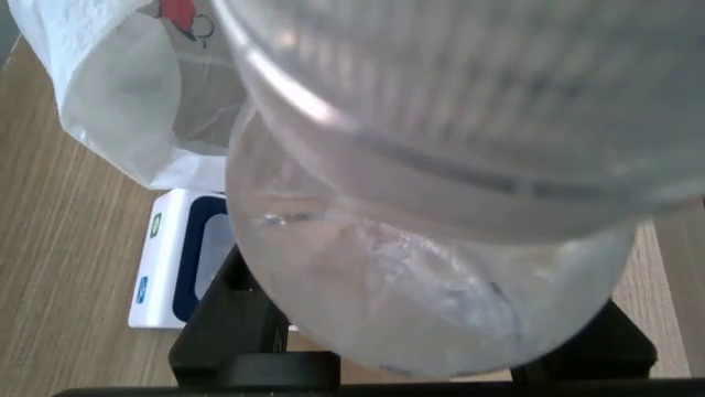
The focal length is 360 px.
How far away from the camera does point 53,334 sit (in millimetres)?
215

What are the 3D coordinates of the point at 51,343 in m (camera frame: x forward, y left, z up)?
(0.214, 0.180, -0.088)

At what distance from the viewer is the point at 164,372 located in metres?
0.244

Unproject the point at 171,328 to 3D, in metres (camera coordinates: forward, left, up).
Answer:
(0.241, 0.122, -0.088)

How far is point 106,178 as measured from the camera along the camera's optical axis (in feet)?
0.827

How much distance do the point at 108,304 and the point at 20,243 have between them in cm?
6.2

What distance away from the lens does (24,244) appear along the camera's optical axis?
21.7 cm

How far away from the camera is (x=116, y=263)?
243mm

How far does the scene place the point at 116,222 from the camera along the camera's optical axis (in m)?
0.249

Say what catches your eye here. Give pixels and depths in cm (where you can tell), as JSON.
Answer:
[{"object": "bottle", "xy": [441, 221]}, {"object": "scanner", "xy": [182, 270], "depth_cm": 25.7}]

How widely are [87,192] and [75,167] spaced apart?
0.062ft

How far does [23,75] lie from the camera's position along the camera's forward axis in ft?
0.777

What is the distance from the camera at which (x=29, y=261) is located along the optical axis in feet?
0.710

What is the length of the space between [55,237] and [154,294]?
70 millimetres
